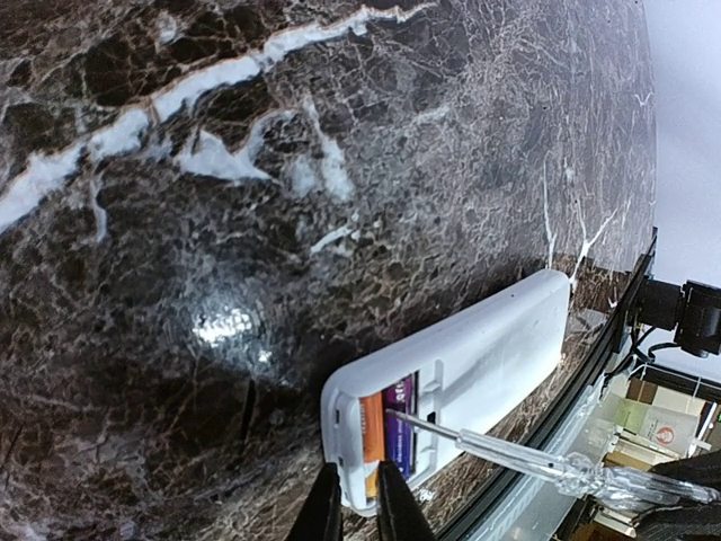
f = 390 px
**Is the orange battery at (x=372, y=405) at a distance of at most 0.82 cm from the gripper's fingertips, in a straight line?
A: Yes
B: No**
B: No

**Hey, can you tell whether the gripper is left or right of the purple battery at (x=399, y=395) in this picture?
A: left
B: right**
A: left

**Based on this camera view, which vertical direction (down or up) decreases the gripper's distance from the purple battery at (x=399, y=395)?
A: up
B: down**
A: up

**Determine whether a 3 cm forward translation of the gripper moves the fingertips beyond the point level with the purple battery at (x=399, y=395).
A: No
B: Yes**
B: Yes

